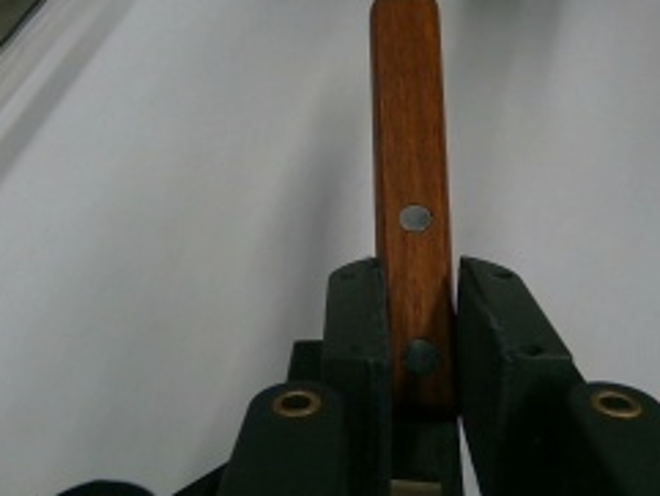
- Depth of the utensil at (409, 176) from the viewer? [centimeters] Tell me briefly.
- Roughly 10.0 cm.
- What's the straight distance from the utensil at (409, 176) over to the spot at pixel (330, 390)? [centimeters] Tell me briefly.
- Roughly 4.6 cm in a straight line.
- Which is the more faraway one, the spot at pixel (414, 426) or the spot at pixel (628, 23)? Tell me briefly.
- It's the spot at pixel (628, 23).
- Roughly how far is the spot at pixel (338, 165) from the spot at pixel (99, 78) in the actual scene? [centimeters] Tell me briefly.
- About 8.8 cm, straight-line.
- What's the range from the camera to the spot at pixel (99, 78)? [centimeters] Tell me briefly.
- Estimated at 20.8 cm.
